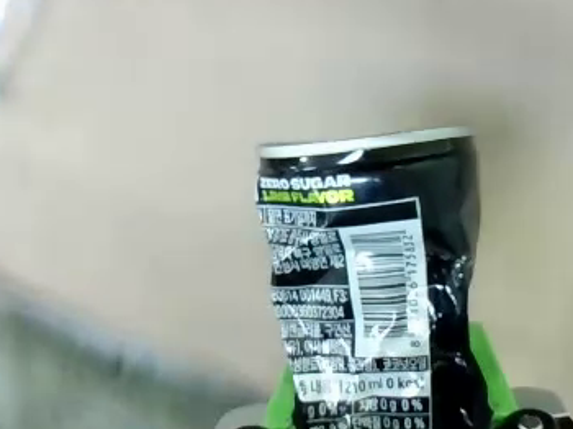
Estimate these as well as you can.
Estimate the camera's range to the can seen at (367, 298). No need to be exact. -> 5in
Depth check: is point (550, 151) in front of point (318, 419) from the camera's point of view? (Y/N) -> N
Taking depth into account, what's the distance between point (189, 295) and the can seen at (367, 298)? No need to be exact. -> 8in
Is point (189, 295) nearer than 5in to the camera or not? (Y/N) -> N
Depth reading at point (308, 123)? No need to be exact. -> 11in
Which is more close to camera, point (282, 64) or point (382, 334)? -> Point (382, 334)
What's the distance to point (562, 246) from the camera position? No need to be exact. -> 10in
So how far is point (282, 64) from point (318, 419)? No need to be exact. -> 7in
